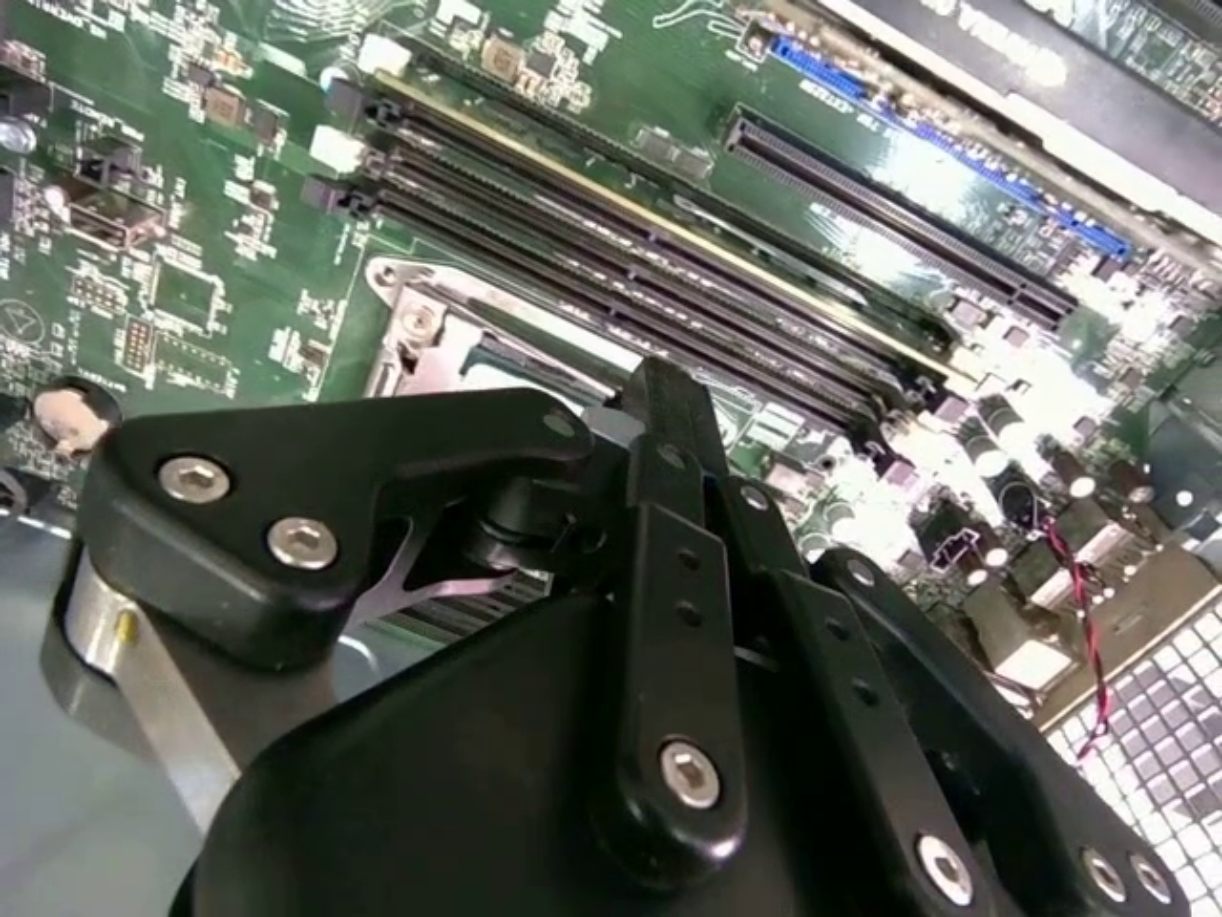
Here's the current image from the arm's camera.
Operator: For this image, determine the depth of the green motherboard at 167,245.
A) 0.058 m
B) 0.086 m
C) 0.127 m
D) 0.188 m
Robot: D
